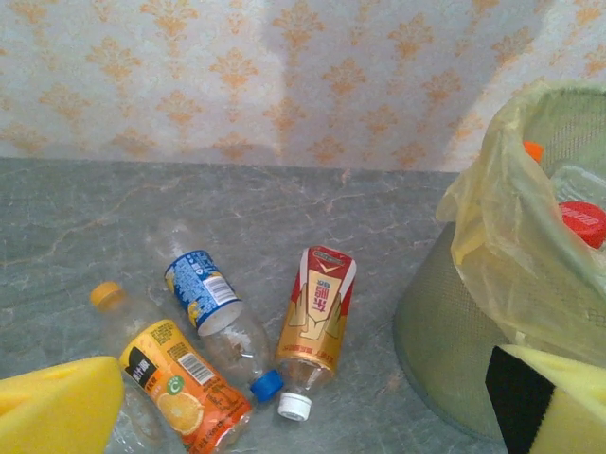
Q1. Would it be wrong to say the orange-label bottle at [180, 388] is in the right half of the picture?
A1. yes

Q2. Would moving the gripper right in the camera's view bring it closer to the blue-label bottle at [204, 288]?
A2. no

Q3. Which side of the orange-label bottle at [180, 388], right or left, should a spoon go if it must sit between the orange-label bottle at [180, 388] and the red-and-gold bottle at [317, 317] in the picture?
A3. right

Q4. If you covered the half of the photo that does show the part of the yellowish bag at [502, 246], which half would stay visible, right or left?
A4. left

